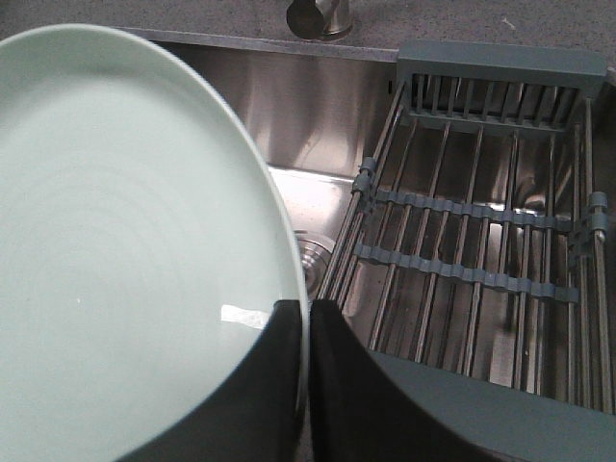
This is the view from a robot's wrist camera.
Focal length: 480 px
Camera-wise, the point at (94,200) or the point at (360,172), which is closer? the point at (94,200)
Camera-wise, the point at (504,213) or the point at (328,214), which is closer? the point at (504,213)
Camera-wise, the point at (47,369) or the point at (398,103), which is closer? the point at (47,369)
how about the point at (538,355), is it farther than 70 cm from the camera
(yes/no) no
